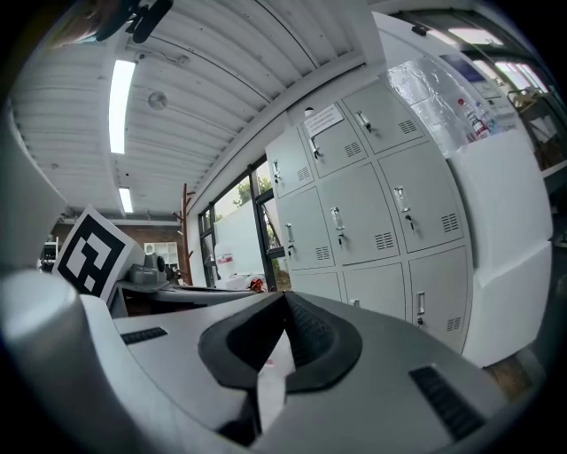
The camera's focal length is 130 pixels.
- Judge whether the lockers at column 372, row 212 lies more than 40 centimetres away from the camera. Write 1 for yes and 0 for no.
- 1
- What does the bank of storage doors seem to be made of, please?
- Painted metal
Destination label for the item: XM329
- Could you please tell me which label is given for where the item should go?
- XM329
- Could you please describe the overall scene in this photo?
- This is a wide, fisheye view of an indoor room, with a gripper in the foreground. A bank of light grey cabinets with small doors stands near dark-framed windows. A black-and-white patterned marker is on the left, and bright strip lights hang from a white ridged ceiling.
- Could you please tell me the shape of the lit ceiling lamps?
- Long and rectangular
